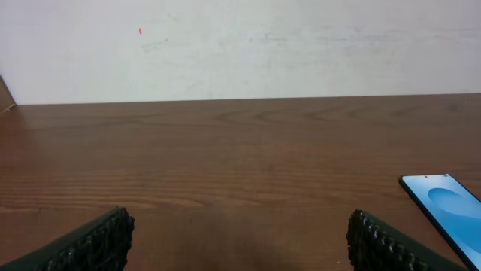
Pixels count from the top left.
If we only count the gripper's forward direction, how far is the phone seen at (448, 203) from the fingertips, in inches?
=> Approximately 6.5 in.
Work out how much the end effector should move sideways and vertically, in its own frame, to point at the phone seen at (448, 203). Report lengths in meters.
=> Right: 0.259 m / down: 0.138 m.
